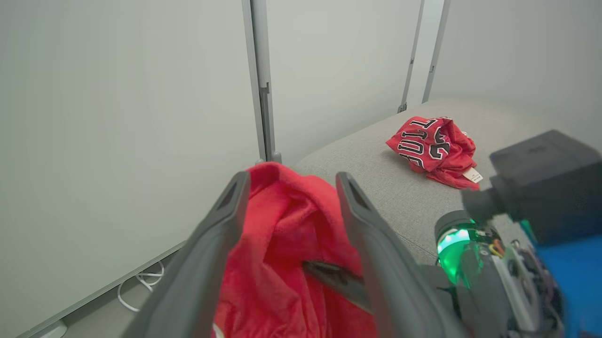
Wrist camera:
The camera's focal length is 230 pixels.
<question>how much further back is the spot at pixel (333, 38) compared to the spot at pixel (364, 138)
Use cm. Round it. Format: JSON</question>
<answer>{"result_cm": 18}</answer>
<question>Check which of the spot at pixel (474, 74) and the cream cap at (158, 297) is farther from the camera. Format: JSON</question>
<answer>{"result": null}</answer>
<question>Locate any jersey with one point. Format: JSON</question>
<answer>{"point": [434, 148]}</answer>
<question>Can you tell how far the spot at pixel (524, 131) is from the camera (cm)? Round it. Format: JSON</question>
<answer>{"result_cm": 69}</answer>
